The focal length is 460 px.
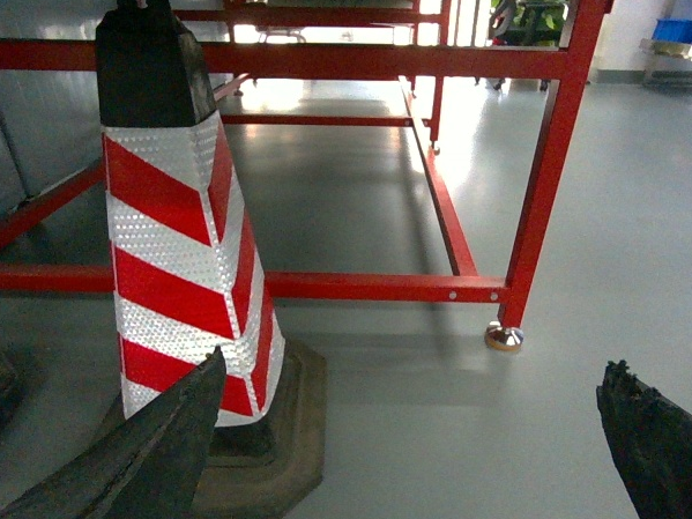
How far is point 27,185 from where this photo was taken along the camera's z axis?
1.332 m

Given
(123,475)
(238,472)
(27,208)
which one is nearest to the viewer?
(123,475)

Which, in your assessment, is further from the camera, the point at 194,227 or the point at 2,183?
the point at 2,183

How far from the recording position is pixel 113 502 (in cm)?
6.5

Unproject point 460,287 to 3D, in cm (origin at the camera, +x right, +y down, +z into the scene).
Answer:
(21.7, 5.3, 87.2)

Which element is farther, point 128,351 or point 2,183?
point 2,183

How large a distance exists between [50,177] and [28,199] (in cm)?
12.0

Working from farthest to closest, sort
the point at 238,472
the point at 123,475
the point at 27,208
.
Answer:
the point at 27,208
the point at 238,472
the point at 123,475

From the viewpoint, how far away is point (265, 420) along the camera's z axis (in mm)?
657

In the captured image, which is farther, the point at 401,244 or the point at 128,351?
the point at 401,244

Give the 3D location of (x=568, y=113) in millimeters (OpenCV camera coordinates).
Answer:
(335, -219, 689)

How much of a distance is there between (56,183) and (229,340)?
3.944 ft

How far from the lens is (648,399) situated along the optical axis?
8.9 cm

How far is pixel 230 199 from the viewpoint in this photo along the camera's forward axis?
581mm

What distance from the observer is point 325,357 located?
91.1 centimetres

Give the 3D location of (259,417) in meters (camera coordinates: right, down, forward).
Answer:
(-0.121, 0.221, 0.644)

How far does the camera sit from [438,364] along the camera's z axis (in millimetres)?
895

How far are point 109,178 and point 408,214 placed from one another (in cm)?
107.0

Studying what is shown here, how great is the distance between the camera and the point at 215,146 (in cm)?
54.5

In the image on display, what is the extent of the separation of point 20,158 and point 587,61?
141.0 cm

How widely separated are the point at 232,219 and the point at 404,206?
101.4 cm

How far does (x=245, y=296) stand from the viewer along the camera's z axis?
0.611m

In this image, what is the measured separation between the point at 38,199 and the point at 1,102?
0.913 ft
